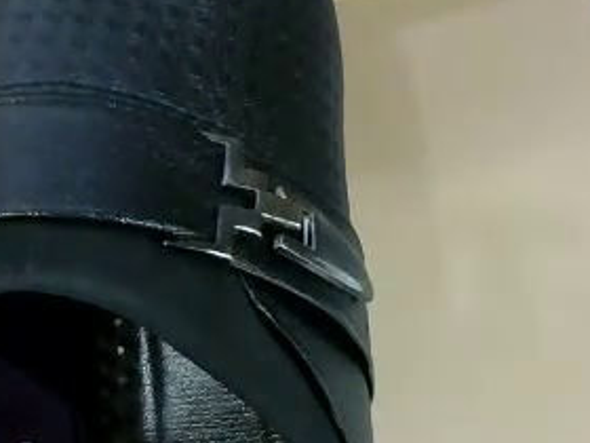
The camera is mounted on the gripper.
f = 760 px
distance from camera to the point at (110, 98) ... 11 cm
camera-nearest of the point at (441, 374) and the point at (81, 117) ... the point at (81, 117)
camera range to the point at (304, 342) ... 11 cm
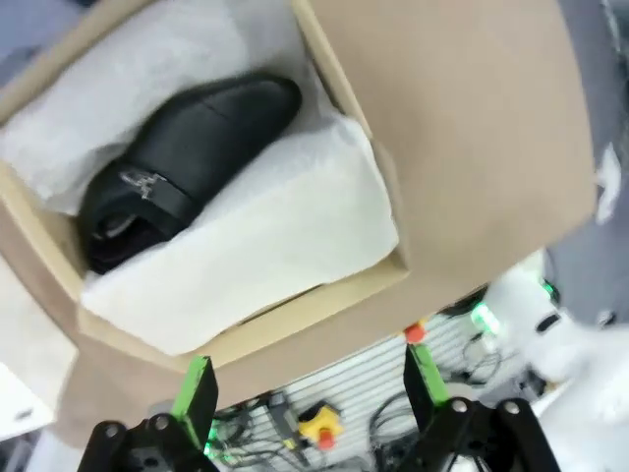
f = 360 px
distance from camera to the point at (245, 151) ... 32 cm
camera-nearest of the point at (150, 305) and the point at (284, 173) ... the point at (284, 173)
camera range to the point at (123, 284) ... 32 cm
